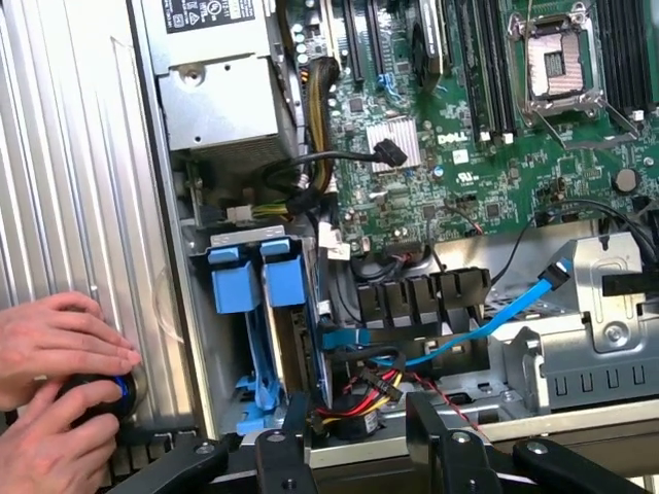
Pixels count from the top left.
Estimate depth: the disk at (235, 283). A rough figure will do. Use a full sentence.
The z-distance from the camera to the disk at (235, 283) is 0.24 metres.
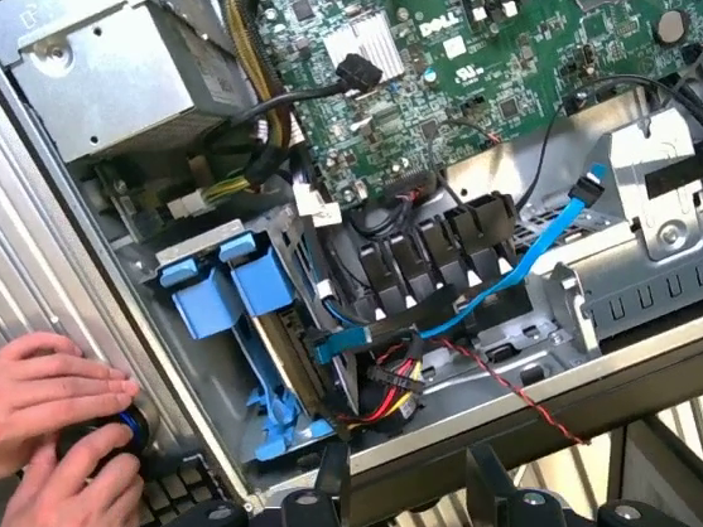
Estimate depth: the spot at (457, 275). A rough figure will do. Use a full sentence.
The z-distance from the camera to the spot at (457, 275) is 0.30 metres.
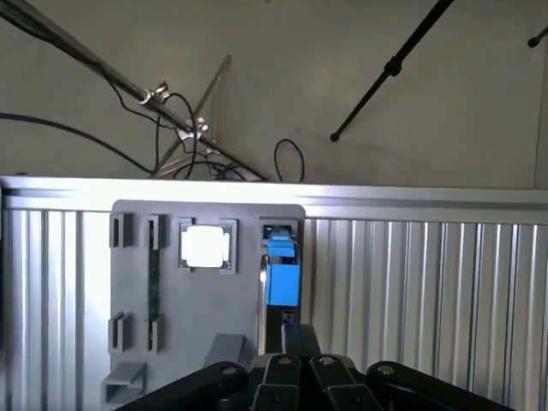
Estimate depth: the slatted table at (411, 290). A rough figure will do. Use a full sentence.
The z-distance from the camera to the slatted table at (411, 290) is 0.37 metres.
